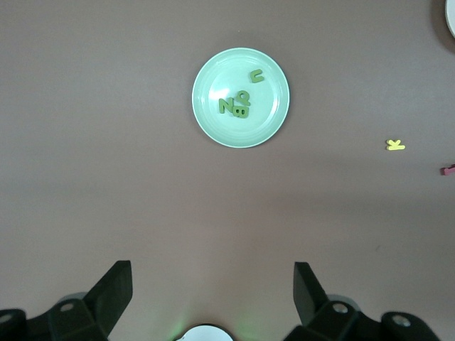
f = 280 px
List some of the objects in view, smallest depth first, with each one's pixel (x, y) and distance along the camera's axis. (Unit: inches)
1. green letter: [254, 77], 22.4 in
2. green letter: [242, 96], 22.8 in
3. mint green plate: [240, 96], 22.8 in
4. green letter: [239, 111], 22.8 in
5. green letter: [223, 104], 23.0 in

